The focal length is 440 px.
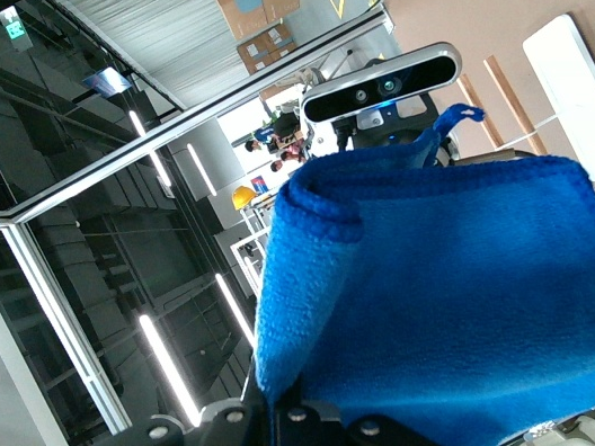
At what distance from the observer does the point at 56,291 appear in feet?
3.98

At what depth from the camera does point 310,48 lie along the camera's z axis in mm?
1120

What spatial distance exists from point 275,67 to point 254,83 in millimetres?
70

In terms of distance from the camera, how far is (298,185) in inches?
5.25

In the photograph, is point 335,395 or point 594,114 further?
point 594,114

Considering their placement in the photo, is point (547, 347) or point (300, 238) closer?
point (300, 238)

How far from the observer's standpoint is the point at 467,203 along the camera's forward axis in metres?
0.16

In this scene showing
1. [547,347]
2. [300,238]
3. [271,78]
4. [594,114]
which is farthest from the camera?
[271,78]

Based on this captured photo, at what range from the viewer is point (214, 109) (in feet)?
3.75

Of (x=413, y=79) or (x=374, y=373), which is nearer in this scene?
(x=374, y=373)

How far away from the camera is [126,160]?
1192mm

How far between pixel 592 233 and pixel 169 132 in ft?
3.65

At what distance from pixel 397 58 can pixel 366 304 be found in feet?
0.56

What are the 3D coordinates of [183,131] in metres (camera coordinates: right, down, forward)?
(-0.301, -0.242, 1.154)

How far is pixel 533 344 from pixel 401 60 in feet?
0.59

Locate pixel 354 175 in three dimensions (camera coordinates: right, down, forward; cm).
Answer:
(2.0, -1.7, 15.1)

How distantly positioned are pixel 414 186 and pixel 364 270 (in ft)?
0.12

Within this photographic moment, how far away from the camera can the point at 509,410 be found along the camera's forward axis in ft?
0.53

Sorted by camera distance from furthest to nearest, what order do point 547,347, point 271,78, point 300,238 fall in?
1. point 271,78
2. point 547,347
3. point 300,238

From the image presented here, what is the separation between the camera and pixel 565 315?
15.0 centimetres

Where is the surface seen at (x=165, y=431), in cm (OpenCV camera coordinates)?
(-3.3, 5.2, 10.9)

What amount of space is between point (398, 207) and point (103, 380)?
1.25m

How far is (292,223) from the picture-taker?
0.13 m
